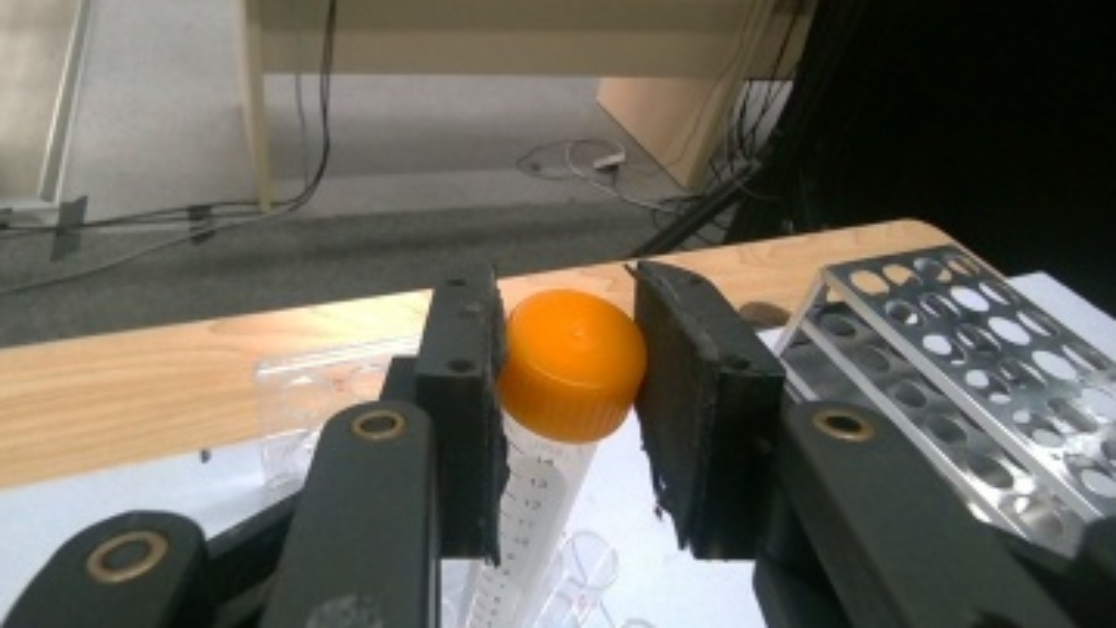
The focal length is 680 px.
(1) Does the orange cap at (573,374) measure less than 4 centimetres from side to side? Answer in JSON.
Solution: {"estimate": true}
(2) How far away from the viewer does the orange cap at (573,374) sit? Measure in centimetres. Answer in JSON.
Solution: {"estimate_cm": 9.5}
